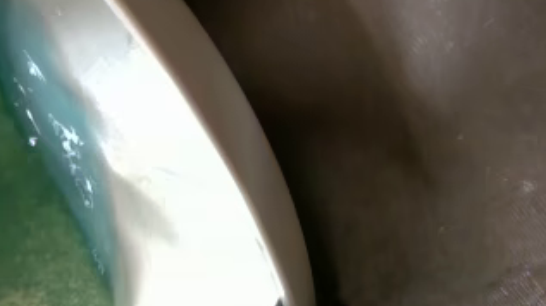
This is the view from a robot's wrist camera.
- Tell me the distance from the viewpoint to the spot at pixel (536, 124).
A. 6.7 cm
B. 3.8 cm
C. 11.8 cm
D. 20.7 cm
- A. 6.7 cm
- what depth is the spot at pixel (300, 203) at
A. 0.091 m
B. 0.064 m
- A. 0.091 m
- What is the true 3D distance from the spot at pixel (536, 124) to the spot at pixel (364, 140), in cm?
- 2.3 cm.
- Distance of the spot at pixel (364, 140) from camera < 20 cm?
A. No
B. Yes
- B. Yes
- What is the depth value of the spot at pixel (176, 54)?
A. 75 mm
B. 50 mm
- A. 75 mm
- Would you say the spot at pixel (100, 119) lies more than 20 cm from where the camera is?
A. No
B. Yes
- A. No
